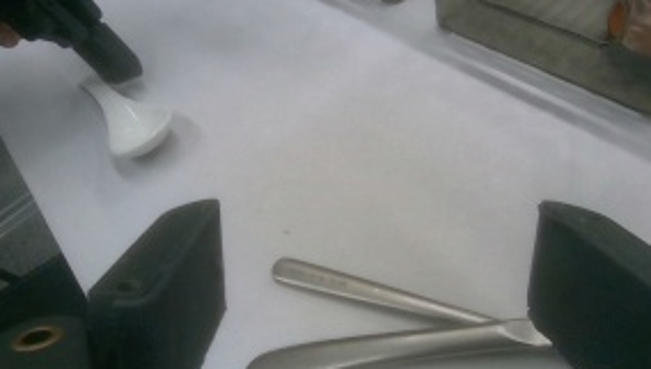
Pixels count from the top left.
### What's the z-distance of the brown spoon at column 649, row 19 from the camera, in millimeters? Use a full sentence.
The brown spoon at column 649, row 19 appears at a camera distance of 208 mm.

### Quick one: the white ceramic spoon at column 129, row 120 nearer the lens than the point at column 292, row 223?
no

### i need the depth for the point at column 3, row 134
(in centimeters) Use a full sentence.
Looking through the camera, the point at column 3, row 134 is about 35.6 cm away.

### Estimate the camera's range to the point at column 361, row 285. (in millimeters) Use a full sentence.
Seen from the camera, the point at column 361, row 285 lies at a depth of 221 mm.

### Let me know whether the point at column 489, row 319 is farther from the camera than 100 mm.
yes

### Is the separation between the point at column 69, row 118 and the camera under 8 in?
no

